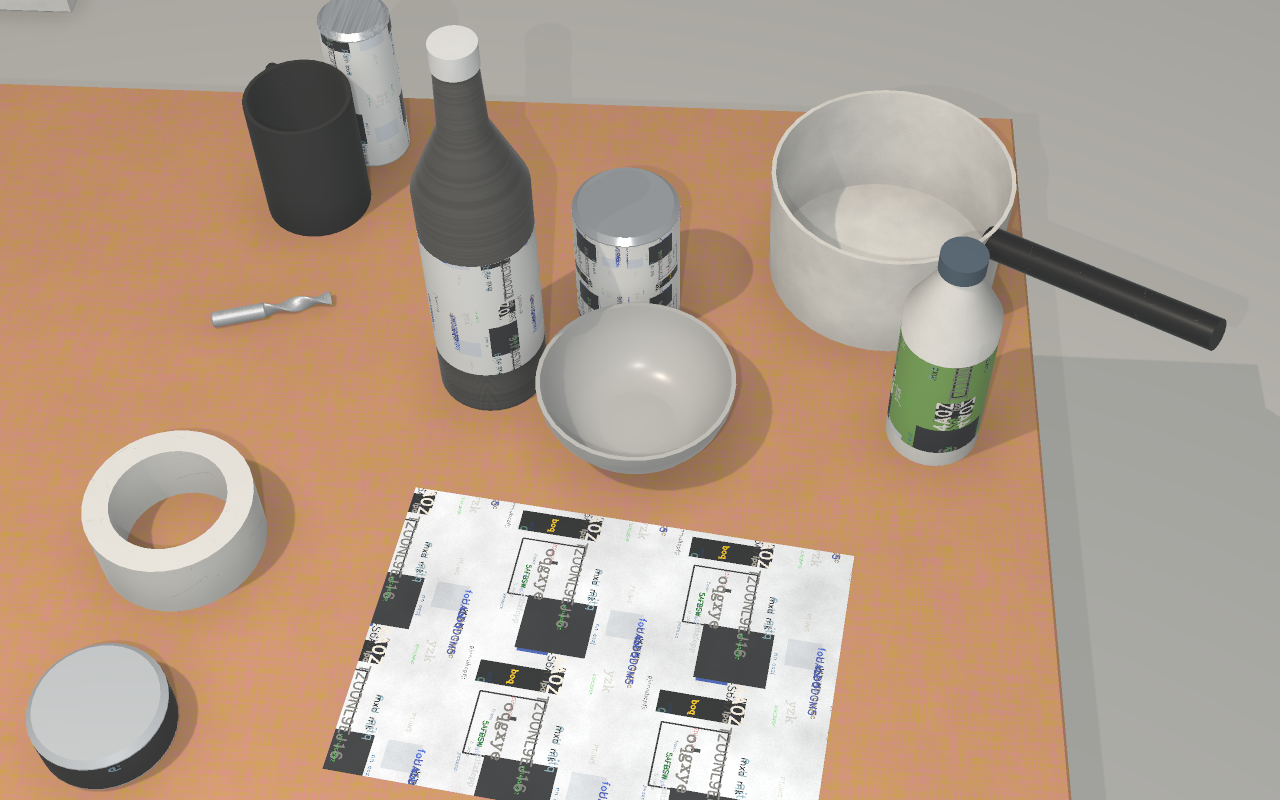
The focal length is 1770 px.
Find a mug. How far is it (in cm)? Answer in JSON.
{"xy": [312, 161], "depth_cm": 127.9}
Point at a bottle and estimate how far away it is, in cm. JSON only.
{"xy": [476, 238], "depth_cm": 109.7}
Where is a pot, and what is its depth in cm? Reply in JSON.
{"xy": [905, 209], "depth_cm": 134.2}
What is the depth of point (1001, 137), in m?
1.393
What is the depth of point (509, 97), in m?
2.462
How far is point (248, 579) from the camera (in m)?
1.156
